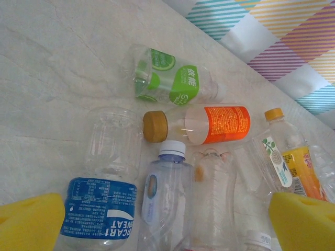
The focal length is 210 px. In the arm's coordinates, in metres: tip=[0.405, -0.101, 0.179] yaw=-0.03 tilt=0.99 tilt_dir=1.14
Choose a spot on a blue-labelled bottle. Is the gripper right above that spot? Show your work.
Blue-labelled bottle: pixel (99, 214)
Spot straight below the gripper: (107, 210)
Gap right in the image ≈ -0.005 m
Gap up in the image ≈ -0.002 m
Image right, in the arm's axes = (cos(yaw), sin(yaw)) = (cos(-0.03), sin(-0.03)) = (1.000, -0.030)
Image up, in the arm's axes = (-sin(yaw), cos(yaw)) = (0.030, 1.000)
Move = gap right × image right + gap up × image up = -0.005 × (1.000, -0.030) + (-0.002) × (0.030, 1.000) = (-0.005, -0.002) m
New position = tip + move = (0.405, -0.101) + (-0.005, -0.002) = (0.400, -0.103) m
Length of the move = √((-0.005)² + (-0.002)²) = 0.005 m
Lined up (within 0.02 m)? 0.005 < 0.02, so yes
